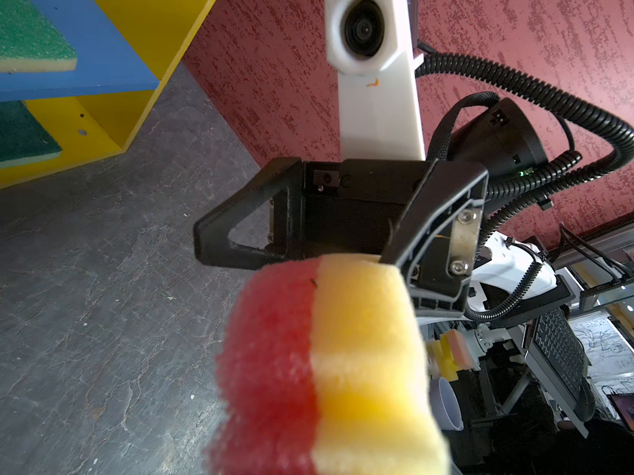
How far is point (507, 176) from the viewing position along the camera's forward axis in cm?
17.8

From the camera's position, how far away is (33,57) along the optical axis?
224mm

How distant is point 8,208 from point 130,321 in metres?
0.17

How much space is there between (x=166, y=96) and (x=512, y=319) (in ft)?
2.38

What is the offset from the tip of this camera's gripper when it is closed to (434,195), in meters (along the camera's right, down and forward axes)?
(0.043, -0.065, 0.006)

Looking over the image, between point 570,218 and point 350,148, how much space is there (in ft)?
2.29

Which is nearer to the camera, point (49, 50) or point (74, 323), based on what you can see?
point (49, 50)

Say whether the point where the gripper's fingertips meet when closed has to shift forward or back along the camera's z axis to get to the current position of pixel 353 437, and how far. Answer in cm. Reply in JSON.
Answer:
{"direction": "back", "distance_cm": 5.2}

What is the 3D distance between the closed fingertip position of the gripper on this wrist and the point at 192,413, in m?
0.33

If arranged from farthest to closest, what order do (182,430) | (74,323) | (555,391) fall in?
1. (555,391)
2. (182,430)
3. (74,323)

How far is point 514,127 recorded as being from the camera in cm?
16.7

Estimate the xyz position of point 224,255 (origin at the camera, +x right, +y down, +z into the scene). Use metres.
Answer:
(-0.040, 0.007, 0.118)

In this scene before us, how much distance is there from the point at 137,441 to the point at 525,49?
2.623ft

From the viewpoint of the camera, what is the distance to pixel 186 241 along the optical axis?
17.24 inches

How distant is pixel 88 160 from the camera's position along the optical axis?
0.38 meters

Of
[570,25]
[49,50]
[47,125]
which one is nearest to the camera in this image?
[49,50]

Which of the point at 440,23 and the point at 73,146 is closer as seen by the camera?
the point at 73,146

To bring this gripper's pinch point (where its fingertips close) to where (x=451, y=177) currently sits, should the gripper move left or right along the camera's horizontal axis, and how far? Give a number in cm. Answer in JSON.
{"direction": "right", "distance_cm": 5.4}

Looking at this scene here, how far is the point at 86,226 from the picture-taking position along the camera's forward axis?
0.34 meters

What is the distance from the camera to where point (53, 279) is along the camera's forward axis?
0.30 meters

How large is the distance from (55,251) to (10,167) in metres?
0.10

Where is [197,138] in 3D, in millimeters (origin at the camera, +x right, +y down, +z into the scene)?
(-246, -192, 558)

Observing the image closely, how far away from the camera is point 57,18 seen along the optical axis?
273mm

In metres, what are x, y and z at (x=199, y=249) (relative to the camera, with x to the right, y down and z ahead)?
(-0.047, 0.004, 0.108)

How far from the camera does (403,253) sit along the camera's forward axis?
78 millimetres

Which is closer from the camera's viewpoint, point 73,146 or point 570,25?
point 73,146

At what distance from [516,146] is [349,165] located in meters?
0.11
